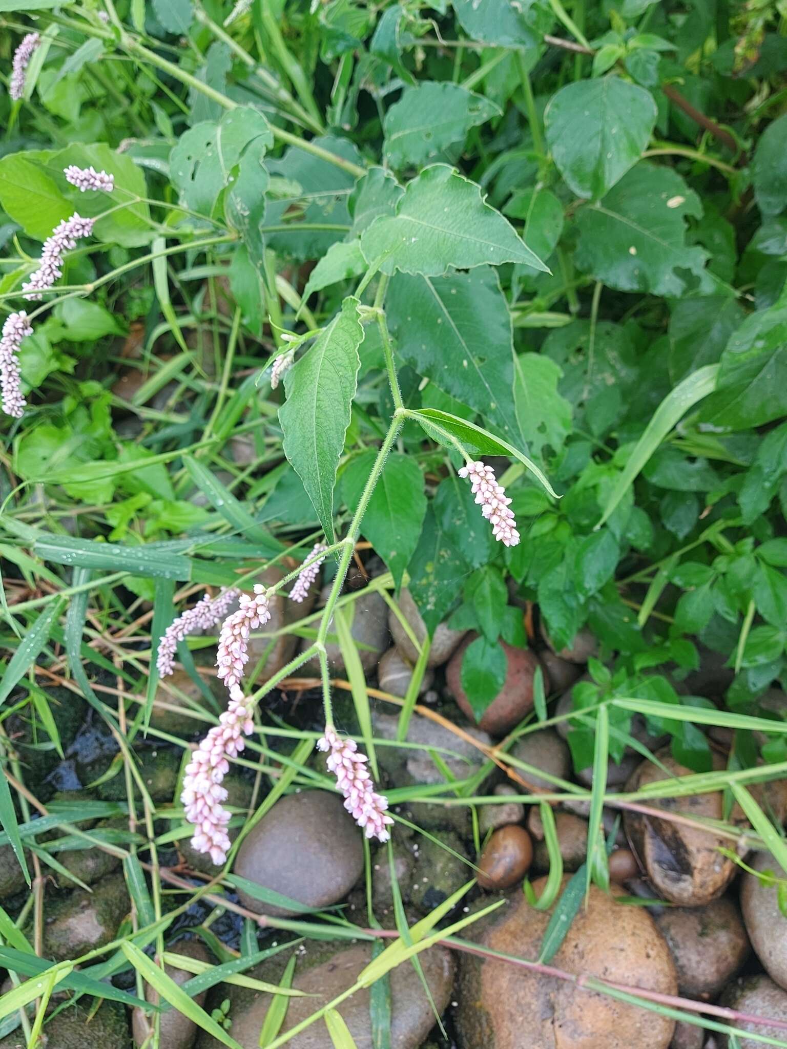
In this photo, of the cluster of pink flowers at (212, 775) and the brown stone at (507, 694), the one closer to the camera is the cluster of pink flowers.
The direct distance between the brown stone at (507, 694) and the cluster of pink flowers at (212, 775) works out to 25.8 cm.
The estimated width of the gray stone at (302, 852) is 5.5 cm.
Width-wise, the brown stone at (507, 694) comes in at 4.6 cm.
The camera is separated from the broad heart-shaped leaf at (323, 408) by 27.9 cm.
Measured along its longest side, the cluster of pink flowers at (212, 775) is about 4.5 cm.
